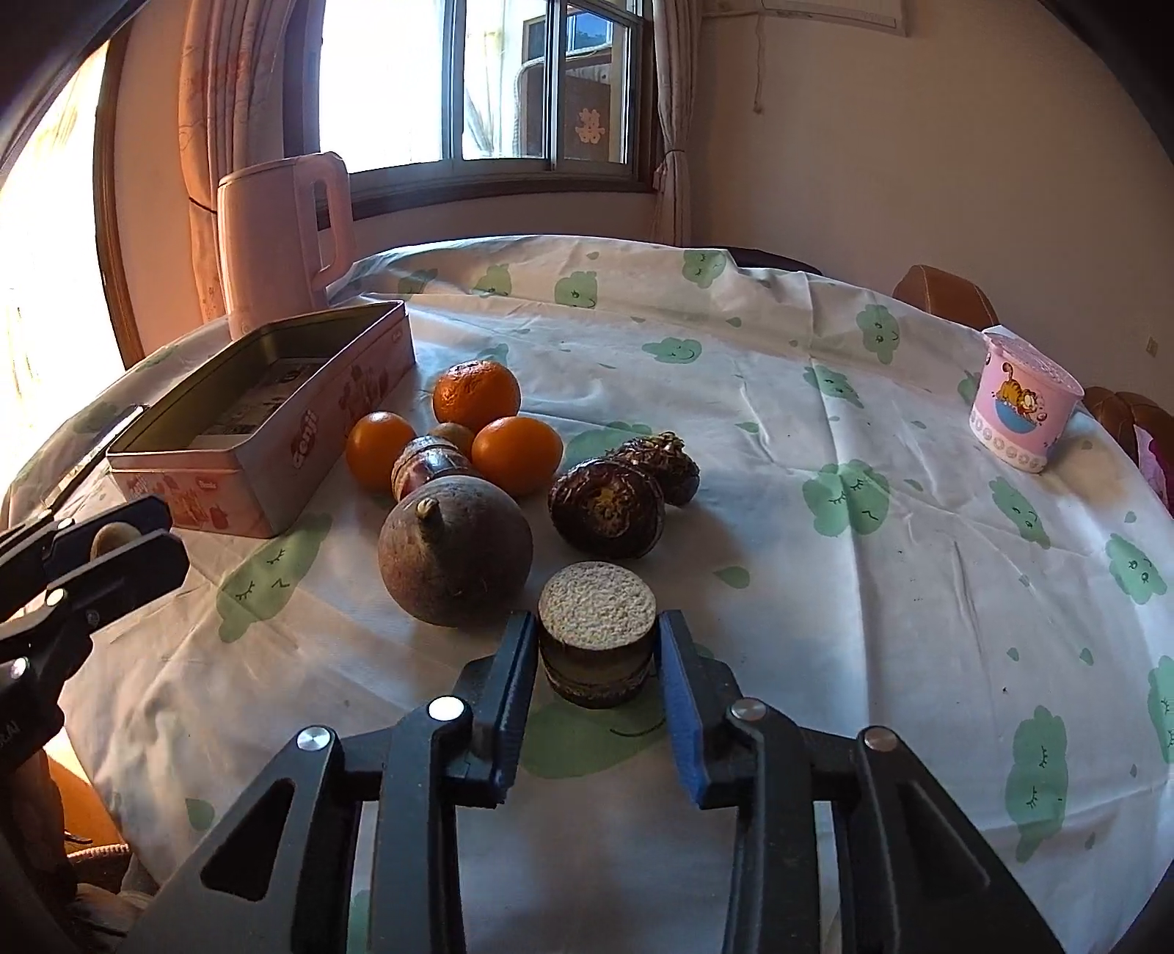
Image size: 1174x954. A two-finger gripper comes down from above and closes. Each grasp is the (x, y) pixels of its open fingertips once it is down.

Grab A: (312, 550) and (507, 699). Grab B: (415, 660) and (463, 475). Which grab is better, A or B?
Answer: B

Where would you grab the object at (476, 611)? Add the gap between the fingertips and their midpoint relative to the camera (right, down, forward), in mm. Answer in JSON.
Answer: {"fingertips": [[376, 632], [514, 485]], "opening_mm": 70, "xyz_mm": [-43, 14, 132]}

